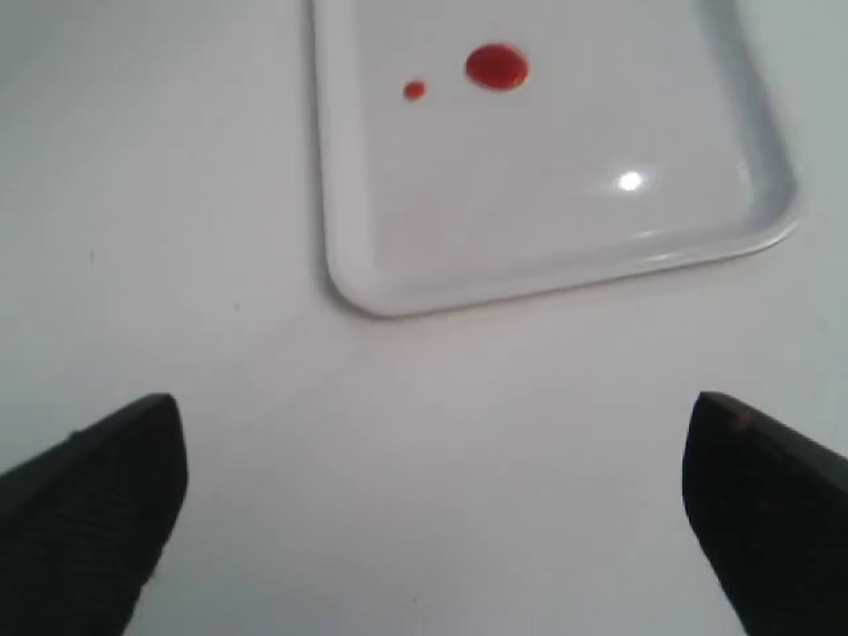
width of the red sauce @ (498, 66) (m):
0.028
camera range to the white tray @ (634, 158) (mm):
283
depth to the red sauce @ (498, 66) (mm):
306
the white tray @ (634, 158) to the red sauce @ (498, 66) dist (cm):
7.7
